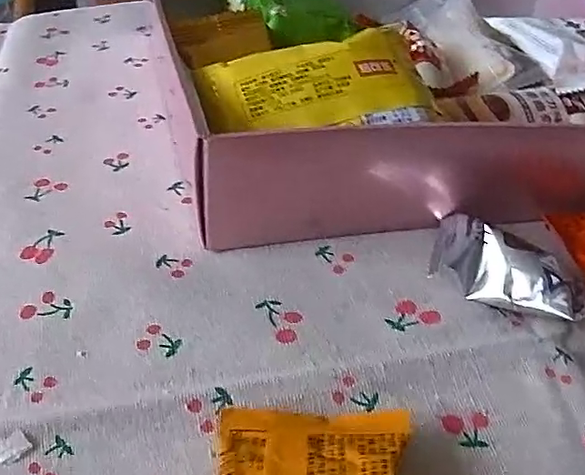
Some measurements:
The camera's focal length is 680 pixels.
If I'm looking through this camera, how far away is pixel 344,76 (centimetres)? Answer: Estimated at 23.6 cm.
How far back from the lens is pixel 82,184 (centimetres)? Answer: Roughly 25.9 cm.
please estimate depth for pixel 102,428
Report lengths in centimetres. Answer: Looks like 17.6 cm.
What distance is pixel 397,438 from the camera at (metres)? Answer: The depth is 0.162 m.
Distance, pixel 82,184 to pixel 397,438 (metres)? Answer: 0.162 m or so.
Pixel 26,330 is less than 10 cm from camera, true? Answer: no
